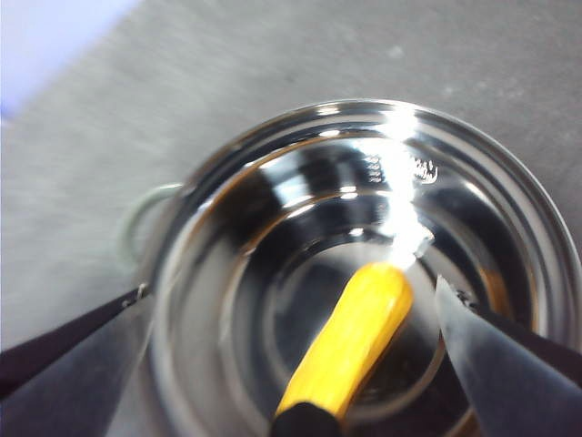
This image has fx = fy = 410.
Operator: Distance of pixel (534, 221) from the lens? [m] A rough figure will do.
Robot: 0.20 m.
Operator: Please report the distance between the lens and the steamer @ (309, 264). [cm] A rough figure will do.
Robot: That's 33 cm.
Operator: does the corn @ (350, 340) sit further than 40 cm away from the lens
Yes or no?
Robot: no
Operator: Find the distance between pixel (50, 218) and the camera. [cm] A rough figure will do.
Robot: That's 47 cm.
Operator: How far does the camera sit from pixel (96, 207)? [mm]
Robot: I'd estimate 464 mm.
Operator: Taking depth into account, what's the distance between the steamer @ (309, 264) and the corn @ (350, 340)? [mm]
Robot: Roughly 94 mm.
